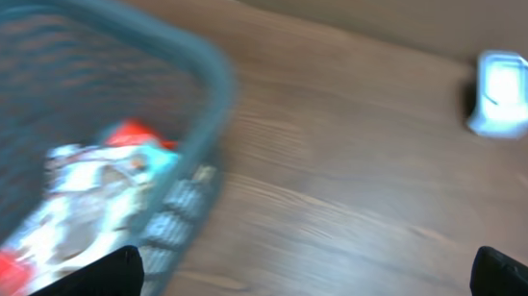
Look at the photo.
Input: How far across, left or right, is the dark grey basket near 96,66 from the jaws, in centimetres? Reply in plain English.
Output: Laterally, the dark grey basket near 96,66 lies away from the gripper tips by 27.3 centimetres to the left.
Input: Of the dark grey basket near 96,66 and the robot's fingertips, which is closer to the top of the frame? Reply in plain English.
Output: The dark grey basket near 96,66 is nearer the top of the frame than the robot's fingertips.
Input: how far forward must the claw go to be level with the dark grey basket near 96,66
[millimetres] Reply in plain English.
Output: Moving straight along its axis, the tool tip reaches the level of the dark grey basket near 96,66 after 349 millimetres.
